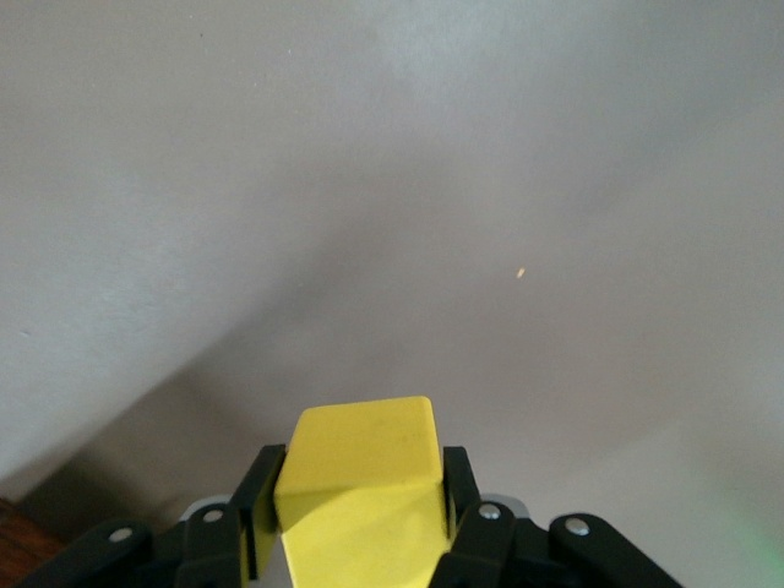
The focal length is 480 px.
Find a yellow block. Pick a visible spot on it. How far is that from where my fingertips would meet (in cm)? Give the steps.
Where the fingertips would meet: pixel (363, 468), depth: about 16.4 cm
Yellow block: pixel (363, 490), depth: about 13.6 cm
Forward = object depth - fingertip depth = 13.6 - 16.4 = -2.8 cm
Right of the fingertips: about 0.2 cm
Down from the fingertips: about -0.4 cm
Total distance = sqrt(forward^2 + right^2 + down^2) = sqrt((-2.8)^2 + 0.2^2 + (-0.4)^2) = 2.8 cm
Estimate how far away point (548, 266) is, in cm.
36.5
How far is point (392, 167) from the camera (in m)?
0.336
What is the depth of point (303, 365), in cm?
39.2
